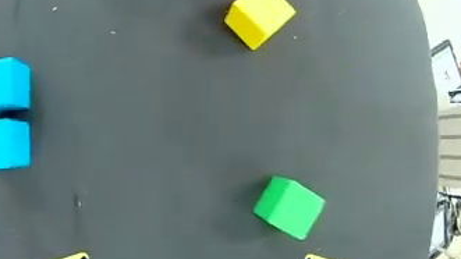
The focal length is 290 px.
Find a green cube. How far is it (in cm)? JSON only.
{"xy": [288, 205], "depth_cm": 17.1}
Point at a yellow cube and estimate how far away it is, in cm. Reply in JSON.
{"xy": [258, 14], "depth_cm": 16.6}
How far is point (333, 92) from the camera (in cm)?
20.5
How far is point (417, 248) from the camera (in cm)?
22.2
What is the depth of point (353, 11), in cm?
20.7
